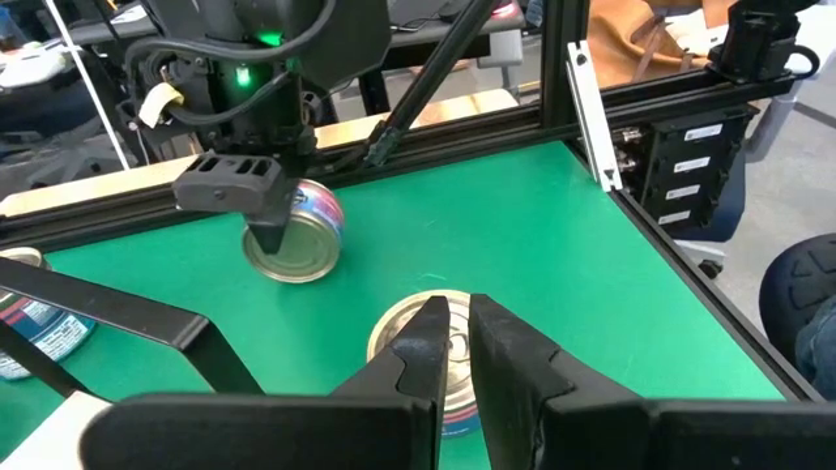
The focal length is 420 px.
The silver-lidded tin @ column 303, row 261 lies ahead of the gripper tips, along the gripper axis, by 22.5 centimetres.
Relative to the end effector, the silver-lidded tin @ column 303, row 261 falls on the left.
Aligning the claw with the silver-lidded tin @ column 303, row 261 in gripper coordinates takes 10.9 centimetres left and 8.2 centimetres down.
